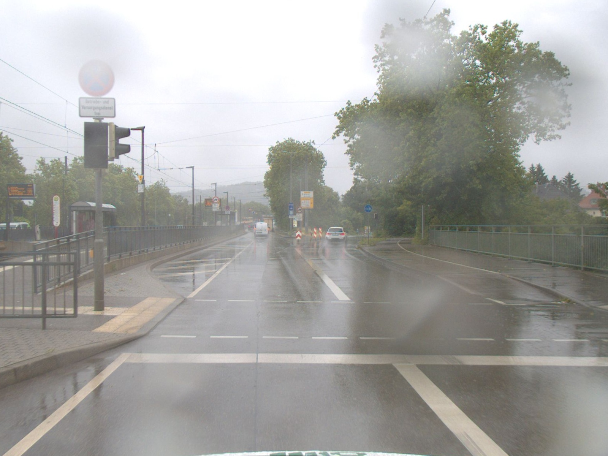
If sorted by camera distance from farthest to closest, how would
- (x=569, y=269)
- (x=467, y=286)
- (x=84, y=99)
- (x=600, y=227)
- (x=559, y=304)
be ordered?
1. (x=569, y=269)
2. (x=600, y=227)
3. (x=467, y=286)
4. (x=559, y=304)
5. (x=84, y=99)

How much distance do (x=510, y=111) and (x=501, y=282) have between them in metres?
28.0

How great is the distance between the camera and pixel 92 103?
1015 cm

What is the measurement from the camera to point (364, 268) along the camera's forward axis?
155 ft

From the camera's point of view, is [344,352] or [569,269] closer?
[344,352]

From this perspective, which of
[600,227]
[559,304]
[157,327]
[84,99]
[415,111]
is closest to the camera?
[157,327]

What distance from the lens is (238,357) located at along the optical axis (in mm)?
7114

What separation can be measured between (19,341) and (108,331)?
1.36 m

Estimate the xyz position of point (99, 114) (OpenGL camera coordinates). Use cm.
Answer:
(-344, 181, -1021)

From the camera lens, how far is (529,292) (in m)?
14.8

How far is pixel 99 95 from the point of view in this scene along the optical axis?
402 inches

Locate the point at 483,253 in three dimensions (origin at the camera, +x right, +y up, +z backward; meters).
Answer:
(8.32, -1.14, -28.73)

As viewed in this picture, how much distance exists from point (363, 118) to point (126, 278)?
2580 cm

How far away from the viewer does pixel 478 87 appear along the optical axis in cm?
3618

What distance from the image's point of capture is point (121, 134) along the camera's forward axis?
34.2 feet

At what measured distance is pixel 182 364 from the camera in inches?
264

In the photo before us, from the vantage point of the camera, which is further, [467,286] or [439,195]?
[439,195]

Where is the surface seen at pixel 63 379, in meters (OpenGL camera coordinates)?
(-2.46, -1.48, -6.23)

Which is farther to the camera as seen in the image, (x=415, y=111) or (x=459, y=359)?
(x=415, y=111)

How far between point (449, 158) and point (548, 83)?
7.67 meters

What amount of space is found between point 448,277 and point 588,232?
16.1 feet

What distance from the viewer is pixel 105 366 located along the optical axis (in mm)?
6696

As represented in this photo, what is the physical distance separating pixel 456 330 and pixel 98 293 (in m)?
7.57
